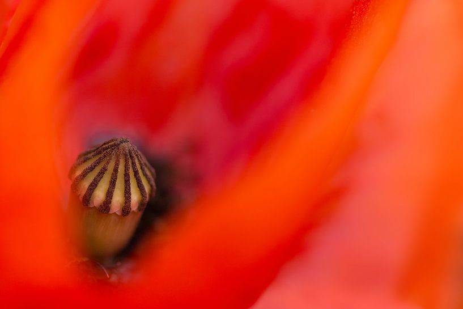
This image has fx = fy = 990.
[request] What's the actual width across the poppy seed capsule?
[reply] 0.8 centimetres.
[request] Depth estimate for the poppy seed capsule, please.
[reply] 10.4 centimetres.
